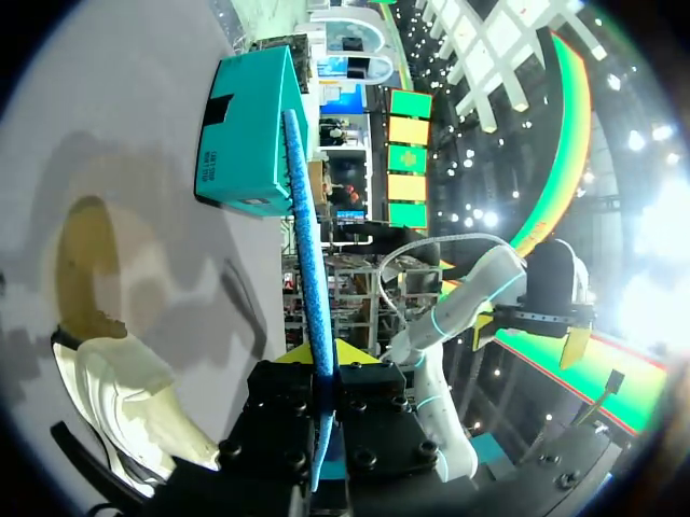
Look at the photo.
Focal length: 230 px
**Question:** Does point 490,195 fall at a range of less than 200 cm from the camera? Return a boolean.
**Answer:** false

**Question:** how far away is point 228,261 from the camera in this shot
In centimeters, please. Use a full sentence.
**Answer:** The distance from the camera to point 228,261 is 44.4 cm.

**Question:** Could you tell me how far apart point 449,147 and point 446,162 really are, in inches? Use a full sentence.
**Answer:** Between point 449,147 and point 446,162, the distance is 18.8 in.

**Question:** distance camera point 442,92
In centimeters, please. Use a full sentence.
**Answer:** The camera is separated from point 442,92 by 487.0 cm.

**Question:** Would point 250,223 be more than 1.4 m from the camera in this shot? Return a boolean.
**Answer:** false

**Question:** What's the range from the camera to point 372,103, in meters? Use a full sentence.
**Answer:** The distance between the lens and point 372,103 is 5.857 m.

